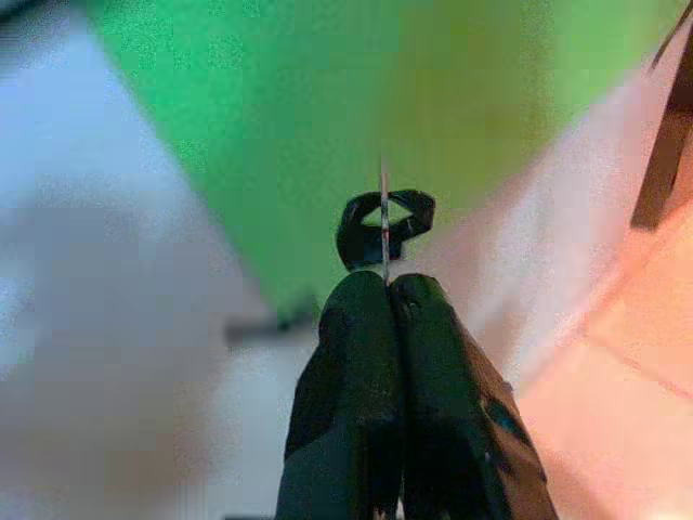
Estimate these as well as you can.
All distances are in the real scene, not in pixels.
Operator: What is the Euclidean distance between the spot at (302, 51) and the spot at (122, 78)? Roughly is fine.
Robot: 89 mm
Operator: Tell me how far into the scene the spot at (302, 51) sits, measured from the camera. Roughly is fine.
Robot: 228 mm
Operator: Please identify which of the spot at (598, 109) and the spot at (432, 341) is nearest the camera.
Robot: the spot at (432, 341)
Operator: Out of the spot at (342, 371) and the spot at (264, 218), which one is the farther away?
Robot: the spot at (264, 218)
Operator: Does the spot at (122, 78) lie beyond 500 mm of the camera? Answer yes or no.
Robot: no
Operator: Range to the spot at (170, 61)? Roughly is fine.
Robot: 193 mm
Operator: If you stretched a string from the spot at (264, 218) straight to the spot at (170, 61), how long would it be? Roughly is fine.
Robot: 97 mm
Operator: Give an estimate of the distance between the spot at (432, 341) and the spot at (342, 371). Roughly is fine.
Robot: 15 mm
